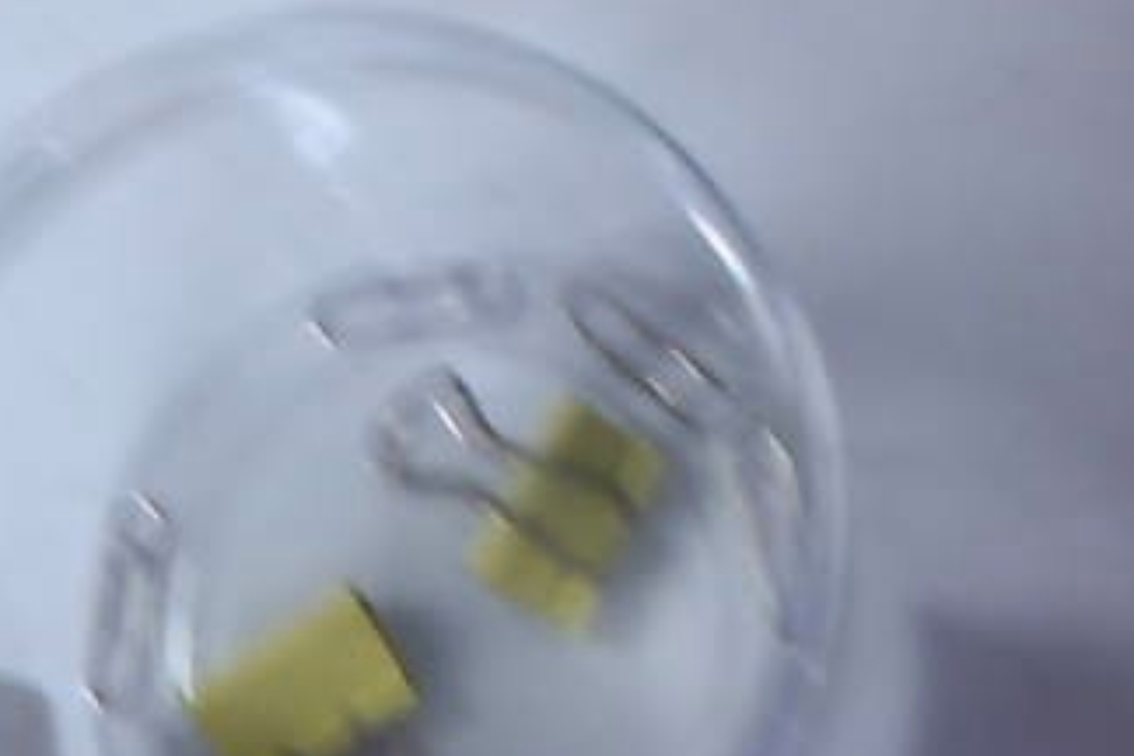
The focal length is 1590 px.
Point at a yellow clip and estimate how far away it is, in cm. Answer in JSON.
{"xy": [323, 680], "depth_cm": 19.9}
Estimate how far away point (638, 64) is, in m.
0.231
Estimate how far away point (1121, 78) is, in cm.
21.1
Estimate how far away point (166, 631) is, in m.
0.217
